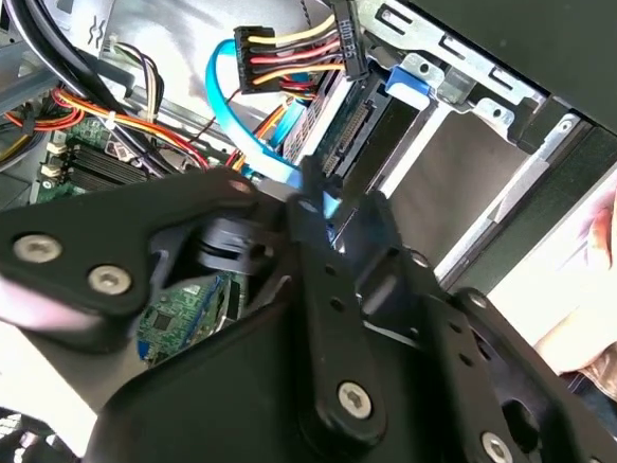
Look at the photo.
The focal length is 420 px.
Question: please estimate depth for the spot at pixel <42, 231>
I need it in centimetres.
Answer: 7.0 centimetres

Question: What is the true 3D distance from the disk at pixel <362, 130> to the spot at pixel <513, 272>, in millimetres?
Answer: 94 millimetres

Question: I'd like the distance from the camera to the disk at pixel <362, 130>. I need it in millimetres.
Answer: 172 millimetres

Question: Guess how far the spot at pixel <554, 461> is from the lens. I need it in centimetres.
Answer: 8.0 centimetres

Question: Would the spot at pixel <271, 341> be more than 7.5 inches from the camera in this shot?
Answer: No

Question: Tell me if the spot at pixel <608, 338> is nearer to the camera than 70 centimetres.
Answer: Yes

